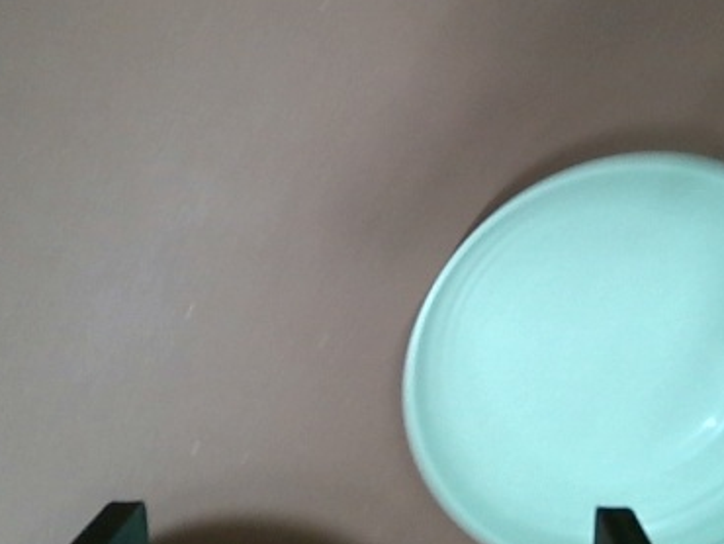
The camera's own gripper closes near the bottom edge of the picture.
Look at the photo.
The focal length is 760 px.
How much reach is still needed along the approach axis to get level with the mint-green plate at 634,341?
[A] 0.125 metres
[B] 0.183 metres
[B]
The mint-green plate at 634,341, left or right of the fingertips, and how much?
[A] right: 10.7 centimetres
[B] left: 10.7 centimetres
[A]
